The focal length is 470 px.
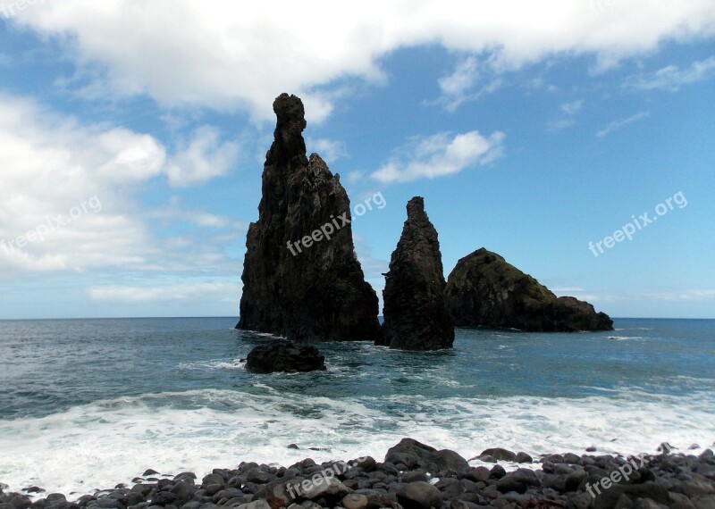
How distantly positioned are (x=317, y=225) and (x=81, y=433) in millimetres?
49784

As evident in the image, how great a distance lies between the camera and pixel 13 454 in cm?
1288

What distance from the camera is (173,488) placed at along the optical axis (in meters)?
9.74

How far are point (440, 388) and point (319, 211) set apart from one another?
43029mm

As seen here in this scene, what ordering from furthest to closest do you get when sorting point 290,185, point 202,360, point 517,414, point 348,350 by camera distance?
1. point 290,185
2. point 348,350
3. point 202,360
4. point 517,414

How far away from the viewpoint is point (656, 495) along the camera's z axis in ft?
27.4

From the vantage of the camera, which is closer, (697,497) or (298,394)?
(697,497)

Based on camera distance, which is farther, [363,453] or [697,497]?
[363,453]

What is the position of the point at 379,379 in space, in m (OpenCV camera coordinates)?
(1.24, 7.06, 26.78)

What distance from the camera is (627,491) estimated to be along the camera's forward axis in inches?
329

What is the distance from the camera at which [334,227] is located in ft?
208

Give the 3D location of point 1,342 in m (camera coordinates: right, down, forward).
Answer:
(-51.76, 12.79, 68.75)

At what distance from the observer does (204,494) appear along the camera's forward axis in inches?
382

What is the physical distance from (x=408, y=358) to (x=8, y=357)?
118 ft

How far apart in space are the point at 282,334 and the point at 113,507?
211ft

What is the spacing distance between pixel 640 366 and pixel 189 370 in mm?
32167

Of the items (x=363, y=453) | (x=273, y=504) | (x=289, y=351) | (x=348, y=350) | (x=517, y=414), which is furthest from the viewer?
(x=348, y=350)

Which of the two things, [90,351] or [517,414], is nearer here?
[517,414]

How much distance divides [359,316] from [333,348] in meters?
11.7

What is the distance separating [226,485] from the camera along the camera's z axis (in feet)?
33.1

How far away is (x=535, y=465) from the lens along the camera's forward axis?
38.8ft

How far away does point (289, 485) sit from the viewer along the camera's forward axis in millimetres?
9086

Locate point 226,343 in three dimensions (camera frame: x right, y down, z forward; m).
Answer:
(-16.72, 11.35, 60.41)
